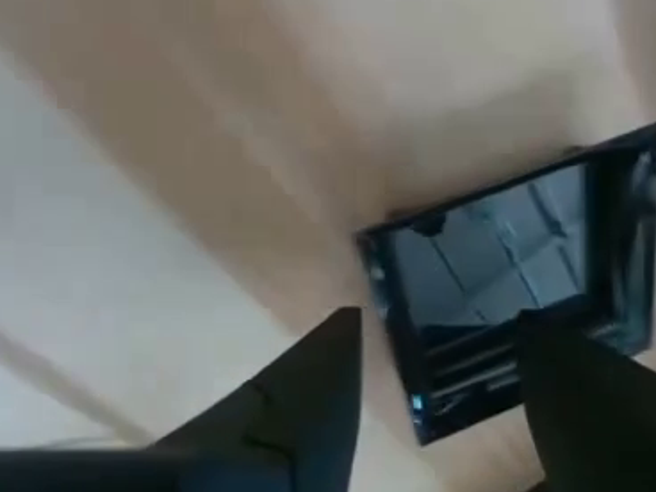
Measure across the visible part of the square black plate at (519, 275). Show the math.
Physical span ≈ 6.6 cm
Edges: (389, 339), (655, 242)
Apparent span = √((655 - 389)² + (339 - 242)²) = 283 px
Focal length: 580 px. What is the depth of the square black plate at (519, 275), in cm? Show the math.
Depth = focal length · physical span / apparent span = 580 · 6.6 / 283 = 13.5 cm
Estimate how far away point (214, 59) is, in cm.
9.5
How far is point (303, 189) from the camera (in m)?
0.111
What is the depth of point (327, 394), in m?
0.072
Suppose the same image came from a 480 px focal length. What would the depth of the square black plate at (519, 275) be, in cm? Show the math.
Depth = focal length · physical span / apparent span = 480 · 6.6 / 283 = 11.2 cm
